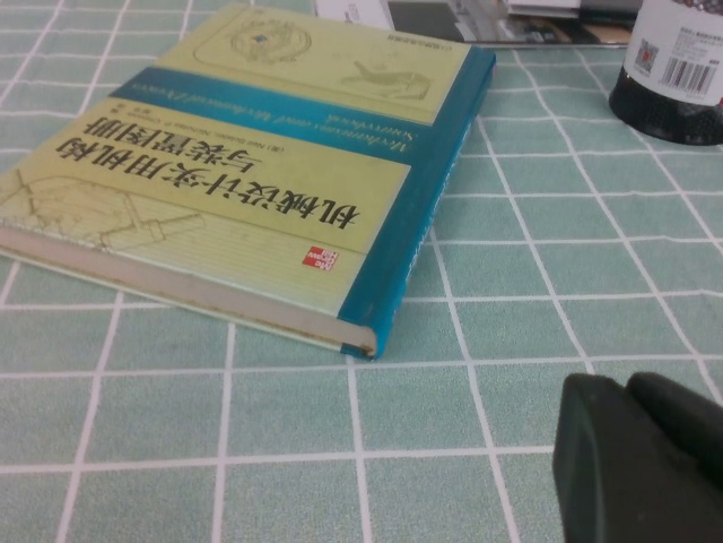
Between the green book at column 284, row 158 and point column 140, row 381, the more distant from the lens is the green book at column 284, row 158.
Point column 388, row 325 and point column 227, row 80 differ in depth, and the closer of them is point column 388, row 325.
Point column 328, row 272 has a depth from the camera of 29.9 centimetres.
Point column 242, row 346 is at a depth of 29.4 centimetres.
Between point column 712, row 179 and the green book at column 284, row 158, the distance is 25.9 centimetres.
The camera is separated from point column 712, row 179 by 41.7 centimetres.
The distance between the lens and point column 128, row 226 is 31.4 centimetres.
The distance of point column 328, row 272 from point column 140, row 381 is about 9.0 centimetres.
